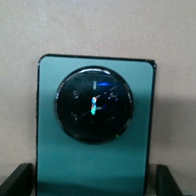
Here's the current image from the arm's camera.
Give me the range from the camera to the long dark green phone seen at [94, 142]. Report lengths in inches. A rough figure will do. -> approximately 5 in
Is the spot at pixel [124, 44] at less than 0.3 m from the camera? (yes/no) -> yes
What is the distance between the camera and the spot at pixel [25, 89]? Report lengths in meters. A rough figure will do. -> approximately 0.14 m
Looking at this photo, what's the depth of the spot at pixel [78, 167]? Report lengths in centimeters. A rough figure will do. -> approximately 14 cm
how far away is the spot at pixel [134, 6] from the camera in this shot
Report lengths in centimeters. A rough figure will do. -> approximately 13 cm
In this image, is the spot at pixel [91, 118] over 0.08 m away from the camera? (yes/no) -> yes
